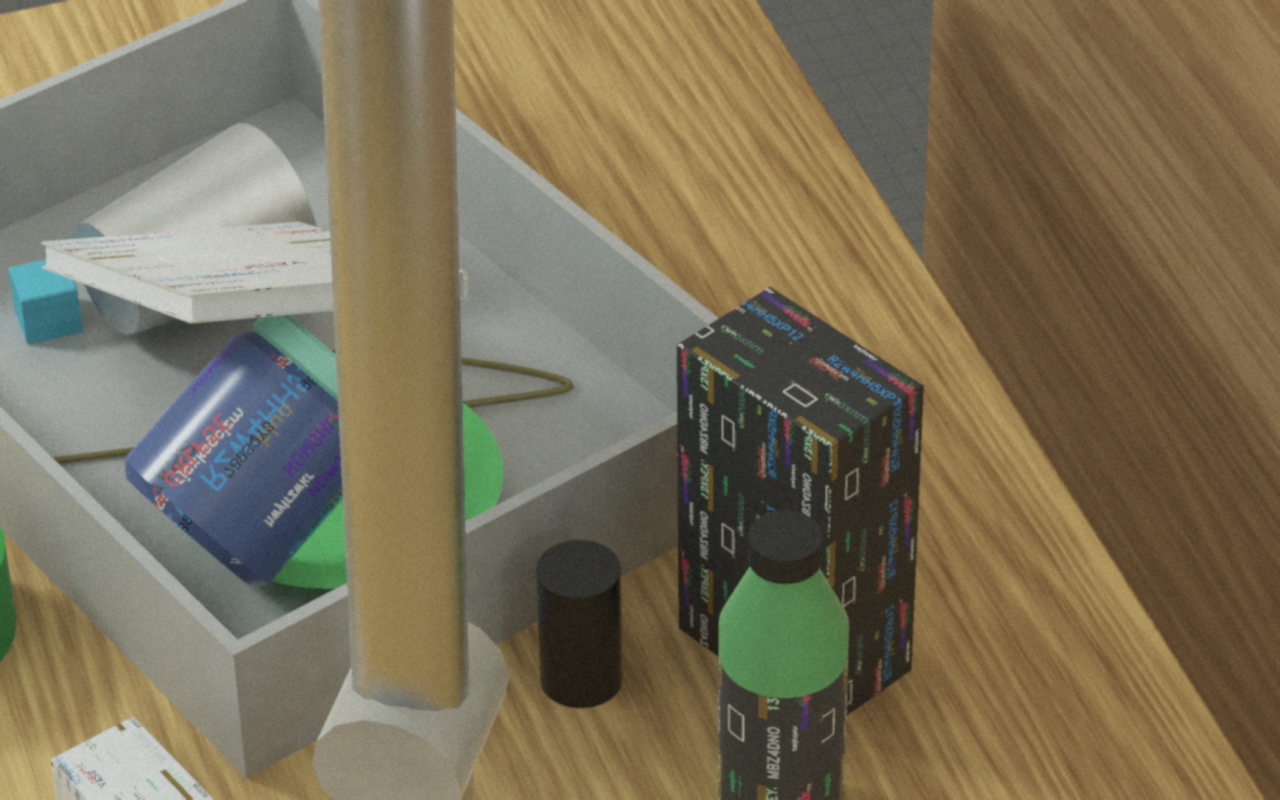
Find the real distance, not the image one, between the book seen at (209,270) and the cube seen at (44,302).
0.19 meters

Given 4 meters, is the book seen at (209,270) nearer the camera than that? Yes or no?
Yes

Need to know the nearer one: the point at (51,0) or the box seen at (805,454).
The box seen at (805,454)

